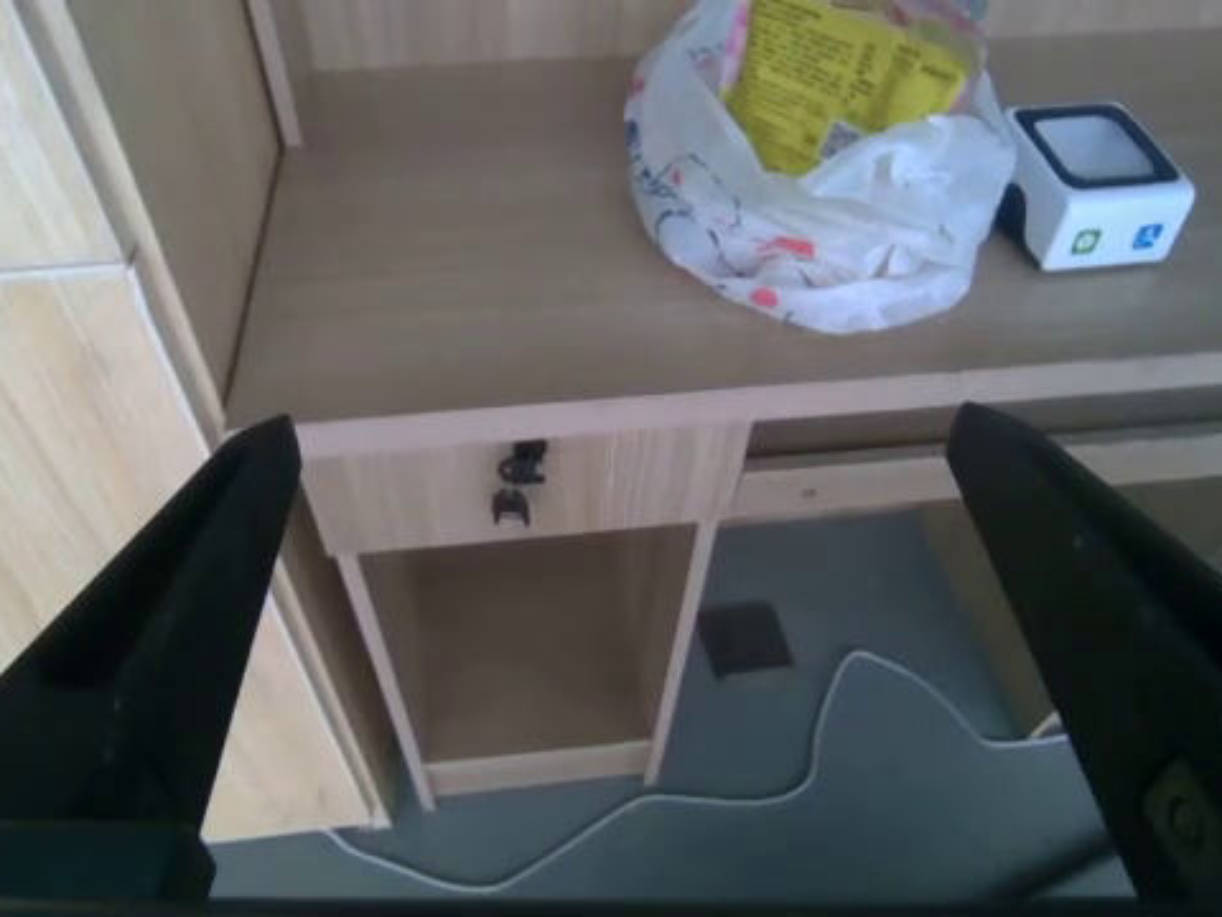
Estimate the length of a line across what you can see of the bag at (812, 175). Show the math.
Actual span ~ 24.6 cm
Edges: (627, 116), (986, 231)
Span in the image = sqrt((986 - 627)**2 + (231 - 116)**2) = 377 px
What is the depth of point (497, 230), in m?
0.60
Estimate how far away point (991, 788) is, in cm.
104.9
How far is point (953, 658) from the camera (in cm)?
115.4
